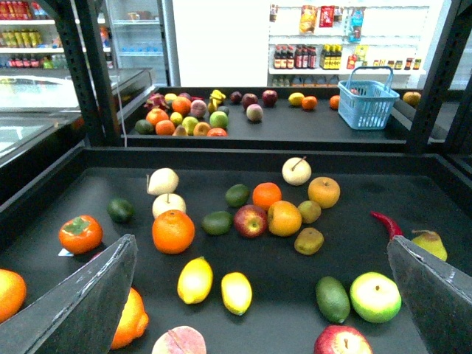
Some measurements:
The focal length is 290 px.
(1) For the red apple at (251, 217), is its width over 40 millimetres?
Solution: yes
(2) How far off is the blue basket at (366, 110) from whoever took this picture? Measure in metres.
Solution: 1.341
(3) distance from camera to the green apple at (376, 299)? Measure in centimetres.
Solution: 49.5
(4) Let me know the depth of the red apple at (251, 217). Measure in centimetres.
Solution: 68.0
